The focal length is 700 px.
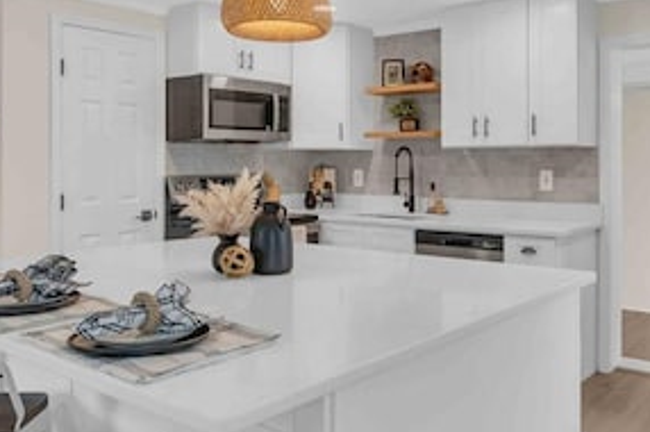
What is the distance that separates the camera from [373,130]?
5.33 meters

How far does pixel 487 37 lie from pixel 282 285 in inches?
108

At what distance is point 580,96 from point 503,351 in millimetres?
2530

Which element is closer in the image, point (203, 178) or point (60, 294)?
point (60, 294)

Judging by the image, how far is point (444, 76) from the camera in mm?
4526

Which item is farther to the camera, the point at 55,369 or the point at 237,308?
the point at 237,308

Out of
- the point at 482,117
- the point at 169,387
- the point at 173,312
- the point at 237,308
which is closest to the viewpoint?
the point at 169,387

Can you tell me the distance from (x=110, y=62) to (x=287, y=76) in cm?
120

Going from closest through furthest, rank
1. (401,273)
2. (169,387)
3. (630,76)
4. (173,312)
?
(169,387), (173,312), (401,273), (630,76)

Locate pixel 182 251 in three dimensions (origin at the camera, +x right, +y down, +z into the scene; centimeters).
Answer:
(-56, 13, 288)

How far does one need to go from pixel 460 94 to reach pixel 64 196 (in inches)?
98.6

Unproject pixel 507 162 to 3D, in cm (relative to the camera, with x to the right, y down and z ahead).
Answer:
(124, -37, 464)

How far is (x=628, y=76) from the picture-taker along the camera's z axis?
527 centimetres

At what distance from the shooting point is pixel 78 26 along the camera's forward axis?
4.26 metres

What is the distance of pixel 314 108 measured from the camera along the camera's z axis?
5.06m

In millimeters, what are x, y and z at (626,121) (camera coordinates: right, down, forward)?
(2556, -802, 5747)

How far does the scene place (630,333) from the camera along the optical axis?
16.6 feet

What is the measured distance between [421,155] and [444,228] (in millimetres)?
1015

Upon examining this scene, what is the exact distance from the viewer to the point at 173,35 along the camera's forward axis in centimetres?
461

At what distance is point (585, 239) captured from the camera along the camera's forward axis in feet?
13.5

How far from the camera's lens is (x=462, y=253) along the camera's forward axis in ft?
13.7

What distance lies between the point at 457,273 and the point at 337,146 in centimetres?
301
